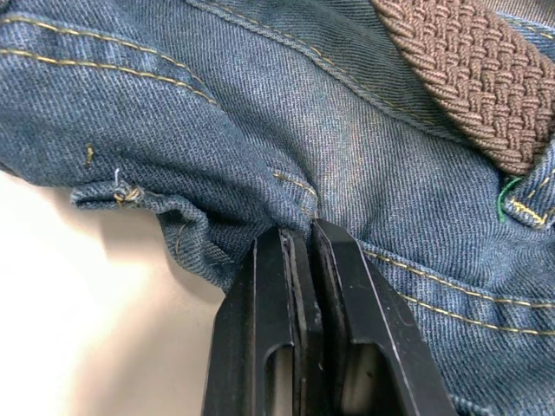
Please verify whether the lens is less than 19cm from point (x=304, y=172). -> Yes
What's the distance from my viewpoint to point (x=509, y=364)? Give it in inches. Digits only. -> 3.3
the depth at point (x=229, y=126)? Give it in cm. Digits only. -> 8.8
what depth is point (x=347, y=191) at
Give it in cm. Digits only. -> 10.3
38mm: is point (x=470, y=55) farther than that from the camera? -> Yes
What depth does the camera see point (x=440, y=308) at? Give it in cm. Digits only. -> 9.1
